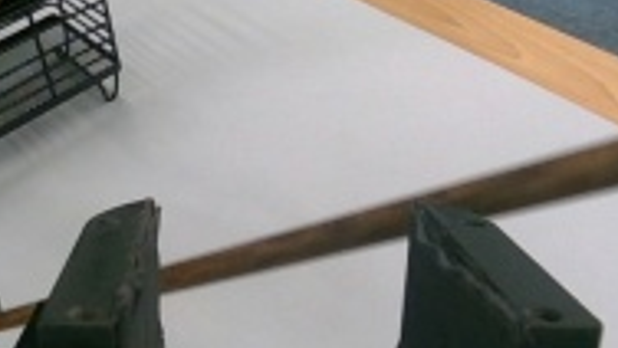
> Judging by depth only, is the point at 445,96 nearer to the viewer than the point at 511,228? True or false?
false
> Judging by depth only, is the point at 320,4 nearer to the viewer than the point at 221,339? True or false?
false
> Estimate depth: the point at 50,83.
approx. 44.1 cm
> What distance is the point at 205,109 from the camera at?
approx. 43.8 cm
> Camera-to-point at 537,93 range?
approx. 43.9 cm
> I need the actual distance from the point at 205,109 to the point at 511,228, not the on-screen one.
approx. 19.0 cm
